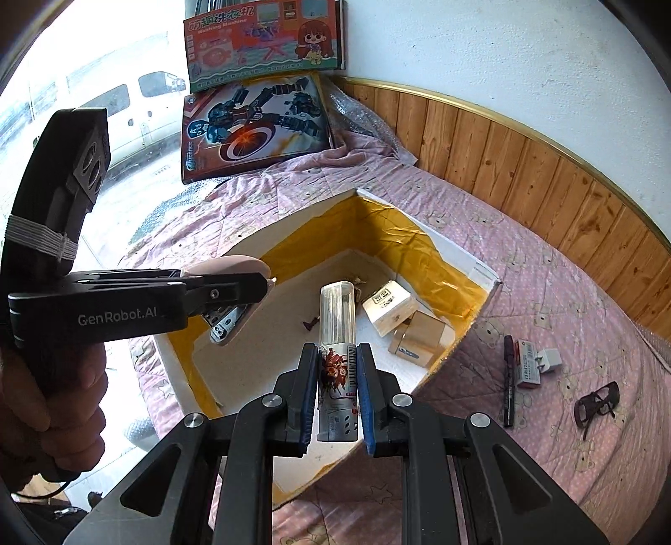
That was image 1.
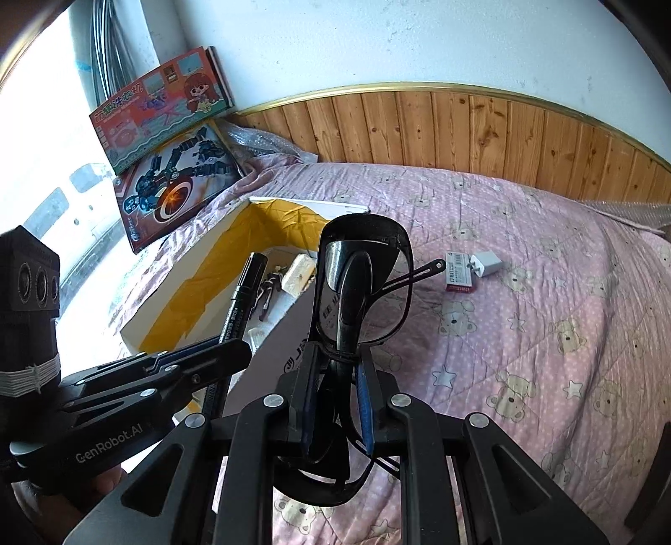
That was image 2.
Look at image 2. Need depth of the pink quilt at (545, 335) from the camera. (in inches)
Approximately 9.9 inches.

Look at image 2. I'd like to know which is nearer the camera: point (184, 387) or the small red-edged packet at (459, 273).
Point (184, 387).

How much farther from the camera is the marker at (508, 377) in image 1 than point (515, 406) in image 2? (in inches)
2.1 inches.

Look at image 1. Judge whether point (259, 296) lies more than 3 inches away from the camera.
Yes.

